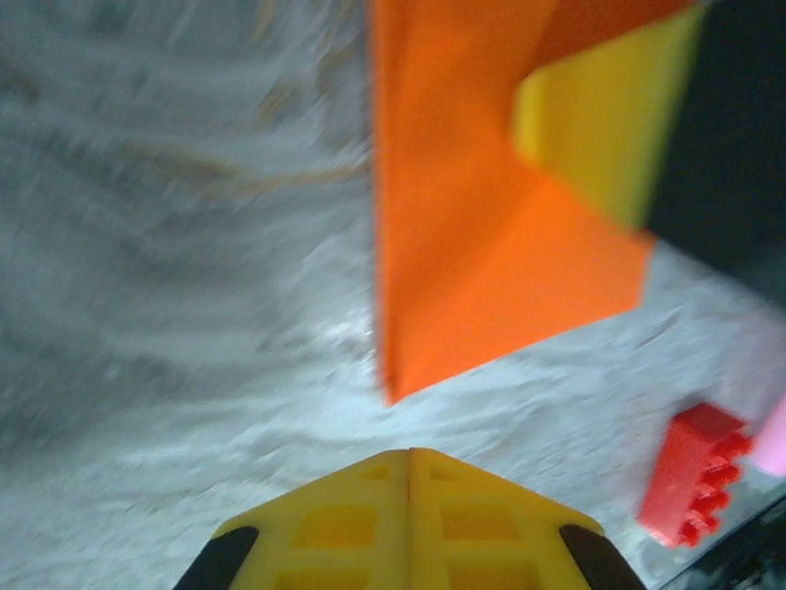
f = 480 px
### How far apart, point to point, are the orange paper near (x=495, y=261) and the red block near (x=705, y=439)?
The distance is about 0.150 m.

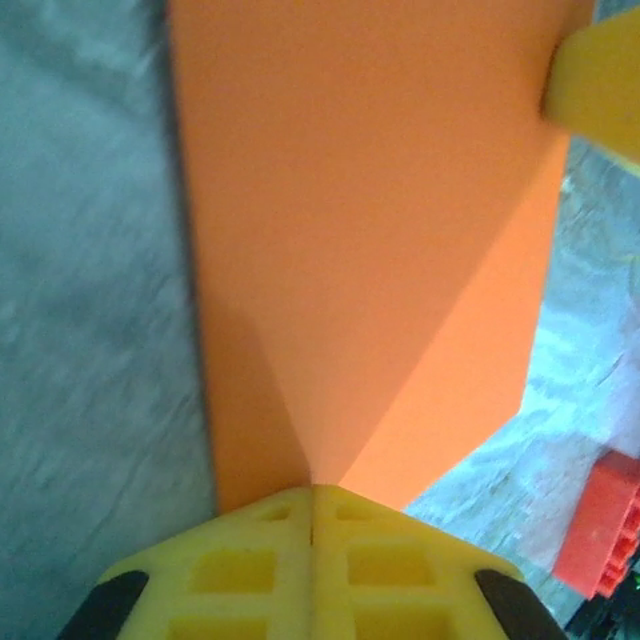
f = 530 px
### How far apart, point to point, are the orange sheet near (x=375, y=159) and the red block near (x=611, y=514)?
The distance is about 0.231 m.

